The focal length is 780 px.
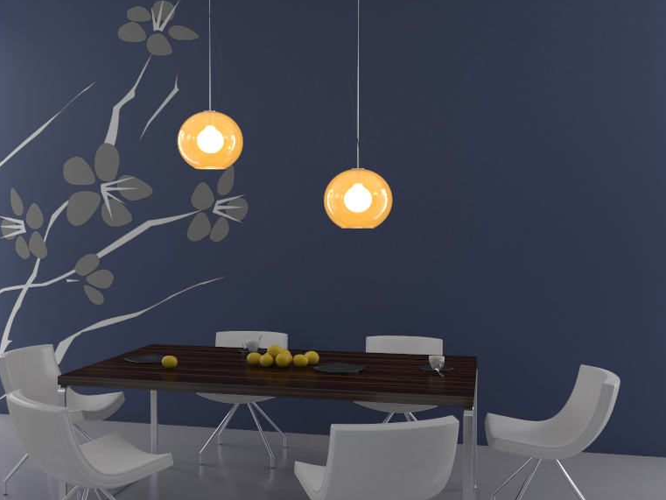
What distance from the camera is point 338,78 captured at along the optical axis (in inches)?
222

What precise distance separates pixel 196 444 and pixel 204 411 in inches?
19.2

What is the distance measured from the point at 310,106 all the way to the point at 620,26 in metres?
2.15

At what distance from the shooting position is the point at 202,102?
5.84 m

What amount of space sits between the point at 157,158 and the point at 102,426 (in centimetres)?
211

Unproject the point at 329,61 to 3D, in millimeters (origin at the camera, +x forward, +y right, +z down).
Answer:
(5647, -28, -1361)

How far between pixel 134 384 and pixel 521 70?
3361 mm

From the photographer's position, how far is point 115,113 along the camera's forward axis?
19.6 feet

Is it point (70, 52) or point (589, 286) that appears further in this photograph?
point (70, 52)

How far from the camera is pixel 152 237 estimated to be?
5.95m

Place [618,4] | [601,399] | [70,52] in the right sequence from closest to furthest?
[601,399] < [618,4] < [70,52]

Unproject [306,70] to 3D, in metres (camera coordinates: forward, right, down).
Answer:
(5.68, -0.19, -1.31)

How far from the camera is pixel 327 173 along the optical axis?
5668mm

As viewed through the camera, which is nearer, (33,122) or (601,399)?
(601,399)

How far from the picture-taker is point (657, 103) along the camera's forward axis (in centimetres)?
523

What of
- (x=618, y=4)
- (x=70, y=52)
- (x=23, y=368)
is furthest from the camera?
(x=70, y=52)

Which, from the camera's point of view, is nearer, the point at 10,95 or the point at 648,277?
the point at 648,277

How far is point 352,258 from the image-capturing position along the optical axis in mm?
5650

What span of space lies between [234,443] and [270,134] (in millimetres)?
2261

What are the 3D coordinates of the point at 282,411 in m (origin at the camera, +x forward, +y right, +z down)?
(5.78, -0.38, 1.21)

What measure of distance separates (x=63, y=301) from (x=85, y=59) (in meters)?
1.92

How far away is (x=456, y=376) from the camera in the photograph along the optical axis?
3928mm

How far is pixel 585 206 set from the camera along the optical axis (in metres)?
5.33
